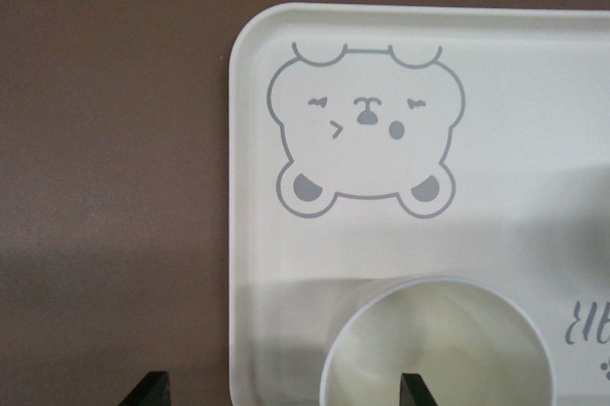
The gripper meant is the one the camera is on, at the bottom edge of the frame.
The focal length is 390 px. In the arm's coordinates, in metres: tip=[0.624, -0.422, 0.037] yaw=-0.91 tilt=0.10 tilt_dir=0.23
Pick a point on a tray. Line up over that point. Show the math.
Tray: pixel (410, 140)
Where the gripper would land: (286, 366)
Offset right in the image ≈ 0.068 m
Offset up in the image ≈ 0.117 m
Image right, in the arm's axes = (cos(yaw), sin(yaw)) = (cos(-0.91), sin(-0.91)) = (0.614, -0.790)
Image up, in the arm's axes = (-sin(yaw), cos(yaw)) = (0.790, 0.614)
Move = offset right · image right + offset up · image up = 0.068 · (0.614, -0.790) + 0.117 · (0.790, 0.614) = (0.134, 0.018) m
New position = tip + move = (0.624, -0.422) + (0.134, 0.018) = (0.758, -0.404) m
Distance to move = √(0.134² + 0.018²) = 0.135 m
Lined up before the move (within 0.02 m)? 0.135 ≥ 0.02, so no
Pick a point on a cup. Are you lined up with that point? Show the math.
Cup: pixel (445, 328)
Where the gripper would land: (286, 366)
Offset right in the image ≈ 0.081 m
Offset up in the image ≈ 0.019 m
Image right, in the arm's axes = (cos(yaw), sin(yaw)) = (cos(-0.91), sin(-0.91)) = (0.614, -0.790)
Image up, in the arm's axes = (-sin(yaw), cos(yaw)) = (0.790, 0.614)
Move = offset right · image right + offset up · image up = 0.081 · (0.614, -0.790) + 0.019 · (0.790, 0.614) = (0.065, -0.052) m
New position = tip + move = (0.624, -0.422) + (0.065, -0.052) = (0.689, -0.474) m
Distance to move = √(0.065² + (-0.052)²) = 0.083 m
Lined up (within 0.02 m)? 0.083 ≥ 0.02, so no
